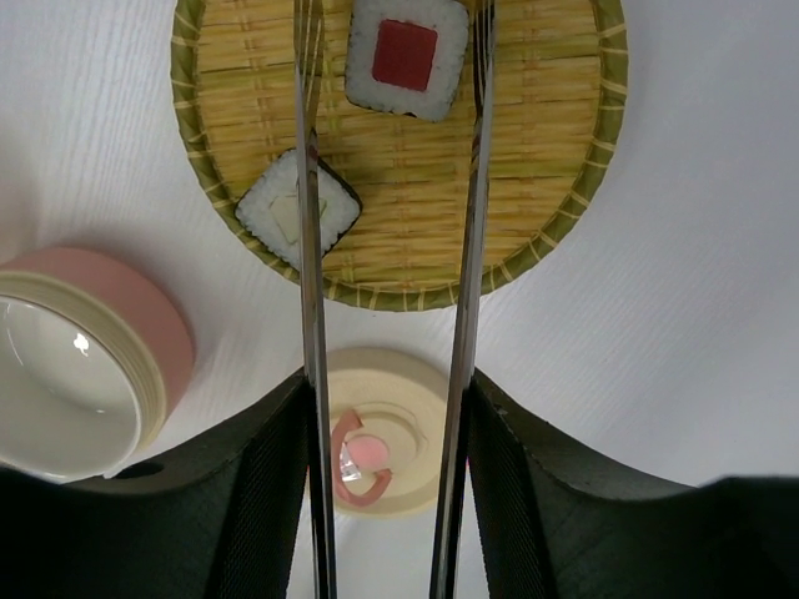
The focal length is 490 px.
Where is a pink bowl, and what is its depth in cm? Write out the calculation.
Pixel: (115, 286)
Opposite edges: (45, 250), (192, 374)
Apparent size = sqrt((192 - 45)^2 + (374 - 250)^2) = 192 px
Actual size ≈ 9.5 cm
Depth = focal length * actual size / apparent size = 490 * 9.5 / 192 = 24.2 cm
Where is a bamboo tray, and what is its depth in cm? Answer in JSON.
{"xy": [562, 49], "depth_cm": 18.5}
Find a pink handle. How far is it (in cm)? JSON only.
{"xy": [351, 423], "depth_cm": 27.5}
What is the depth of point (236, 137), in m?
0.210
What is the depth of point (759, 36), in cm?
18.9
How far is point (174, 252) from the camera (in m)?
0.253
